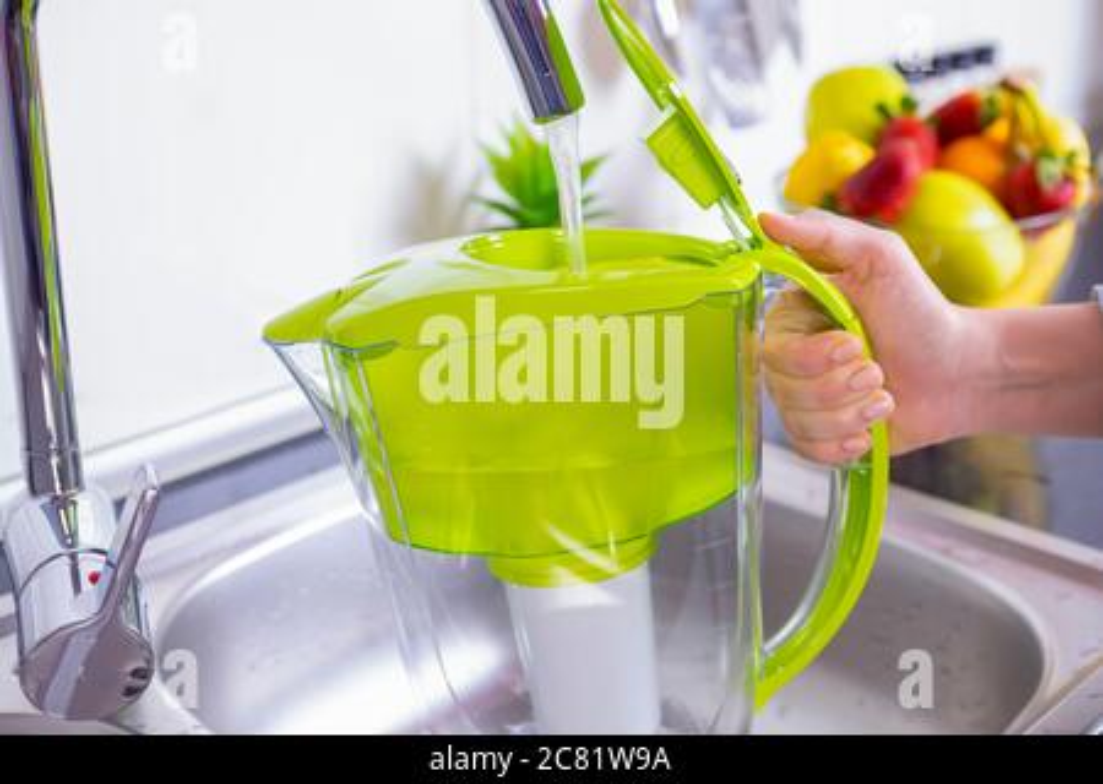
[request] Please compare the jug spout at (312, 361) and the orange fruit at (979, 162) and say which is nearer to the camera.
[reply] Closer: the jug spout
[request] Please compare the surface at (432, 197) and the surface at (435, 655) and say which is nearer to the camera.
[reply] Closer: the surface at (435, 655)
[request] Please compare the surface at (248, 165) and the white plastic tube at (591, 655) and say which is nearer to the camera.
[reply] Closer: the white plastic tube at (591, 655)
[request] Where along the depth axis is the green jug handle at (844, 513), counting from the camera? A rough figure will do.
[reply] 85 centimetres, roughly.
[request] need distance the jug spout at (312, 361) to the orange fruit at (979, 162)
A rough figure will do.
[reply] They're about 58 centimetres apart.
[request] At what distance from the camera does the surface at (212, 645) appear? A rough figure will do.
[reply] Around 98 centimetres.
